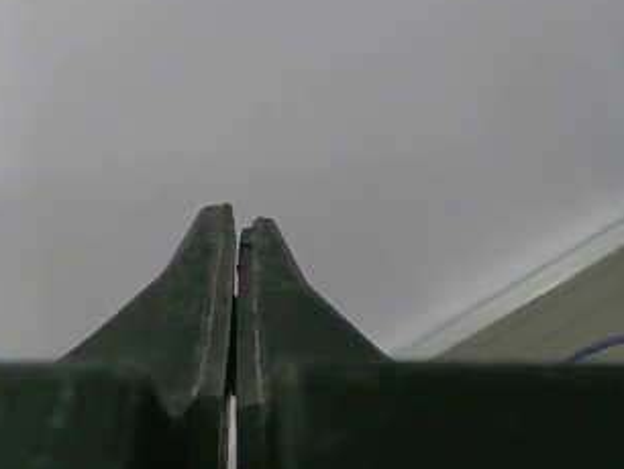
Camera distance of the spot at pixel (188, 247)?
122 millimetres
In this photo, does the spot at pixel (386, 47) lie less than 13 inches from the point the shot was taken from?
no
